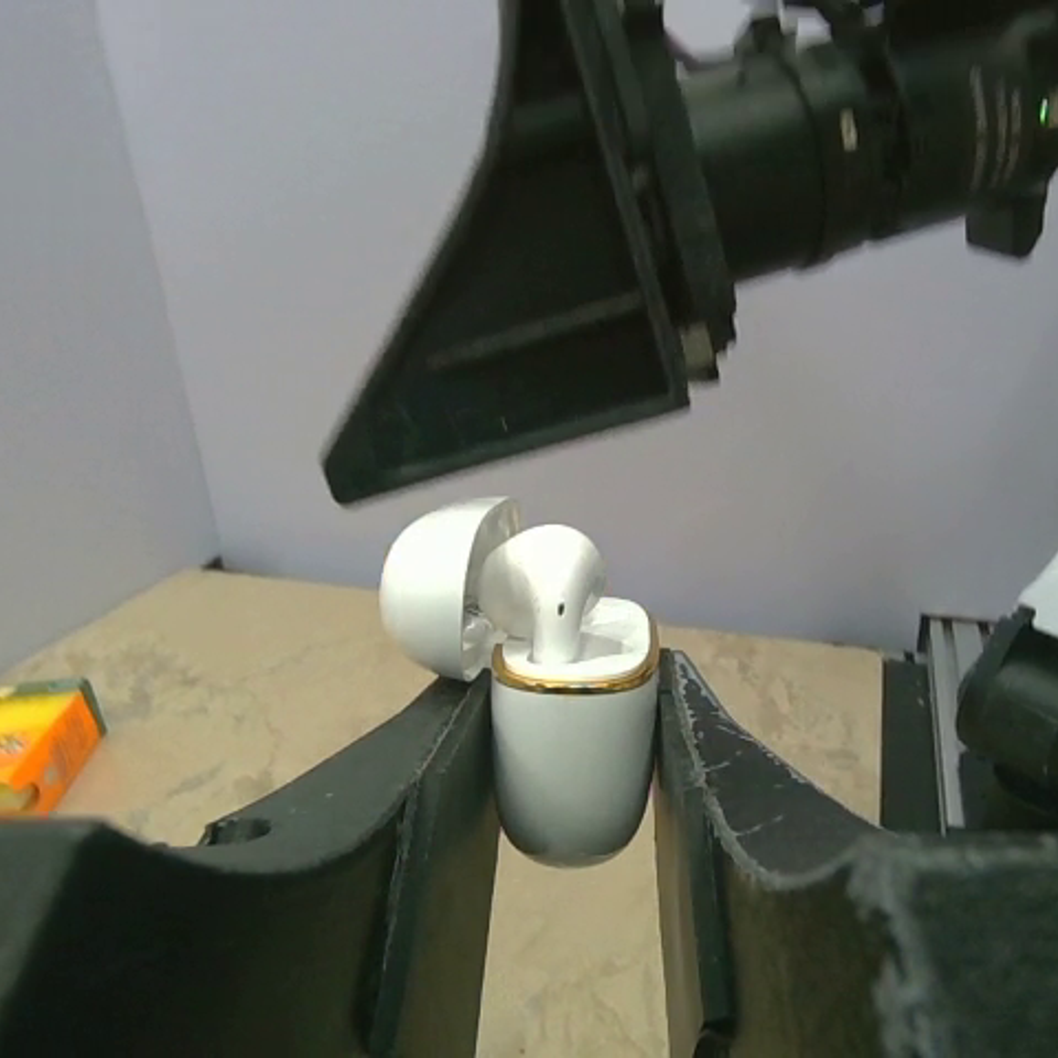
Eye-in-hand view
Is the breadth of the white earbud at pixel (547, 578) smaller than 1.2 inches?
yes
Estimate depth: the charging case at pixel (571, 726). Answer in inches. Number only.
4
